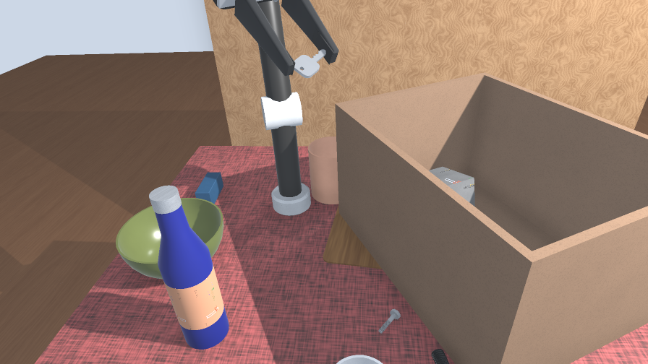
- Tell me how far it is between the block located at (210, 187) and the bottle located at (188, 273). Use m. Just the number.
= 0.359
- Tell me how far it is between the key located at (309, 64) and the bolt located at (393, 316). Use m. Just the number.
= 0.364
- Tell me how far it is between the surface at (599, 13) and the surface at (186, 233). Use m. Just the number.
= 1.115
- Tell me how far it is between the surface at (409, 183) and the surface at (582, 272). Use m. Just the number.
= 0.196
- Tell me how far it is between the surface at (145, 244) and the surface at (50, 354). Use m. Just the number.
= 0.201
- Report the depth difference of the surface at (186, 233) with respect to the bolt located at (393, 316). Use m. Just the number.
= -0.094
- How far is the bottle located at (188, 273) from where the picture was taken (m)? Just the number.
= 0.466
